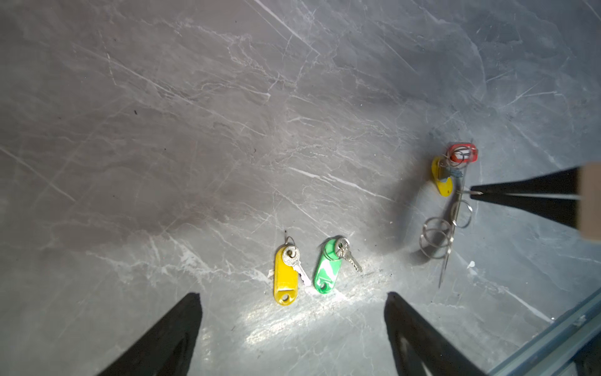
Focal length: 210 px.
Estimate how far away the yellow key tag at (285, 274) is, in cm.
19.3
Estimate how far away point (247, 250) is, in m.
0.185
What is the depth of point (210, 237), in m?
0.177
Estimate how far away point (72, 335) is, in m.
0.149
